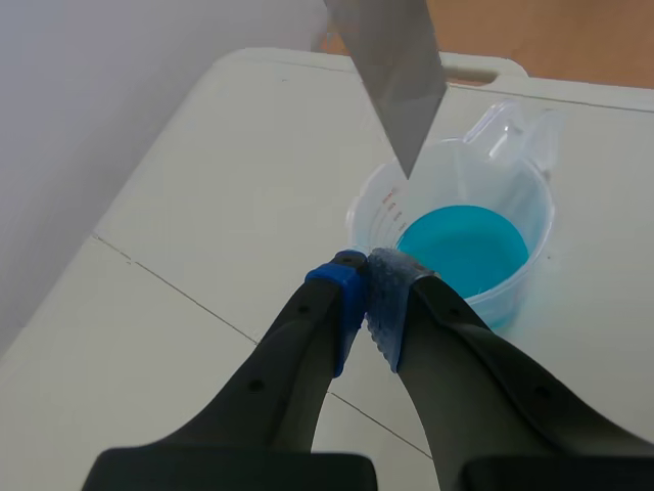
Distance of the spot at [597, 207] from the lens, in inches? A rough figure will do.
roughly 9in
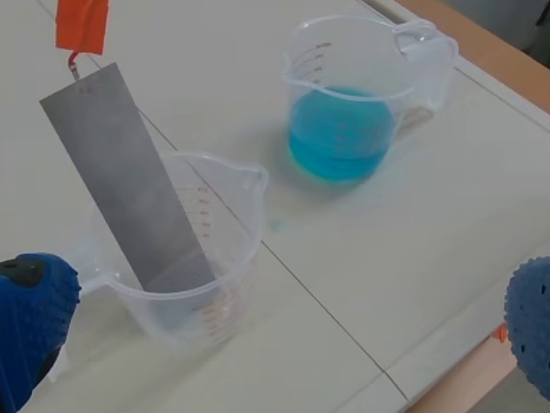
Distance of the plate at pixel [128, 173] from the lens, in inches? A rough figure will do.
roughly 12in
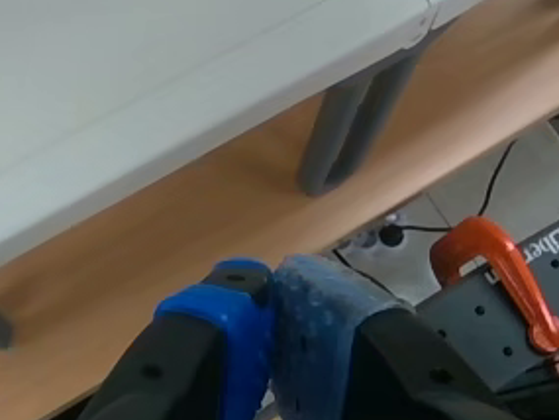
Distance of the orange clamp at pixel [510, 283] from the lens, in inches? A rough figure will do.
roughly 19in
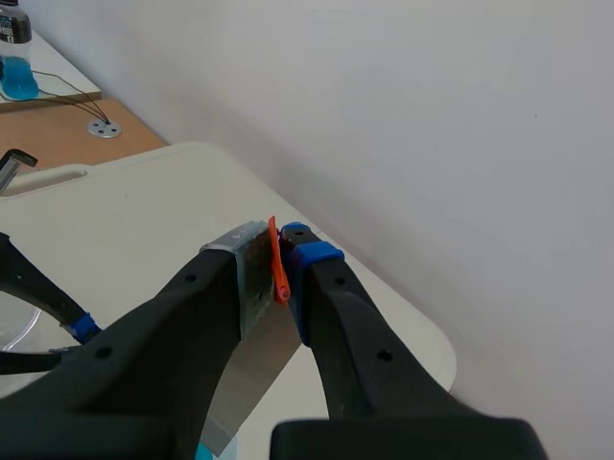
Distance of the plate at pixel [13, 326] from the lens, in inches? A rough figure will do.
roughly 12in
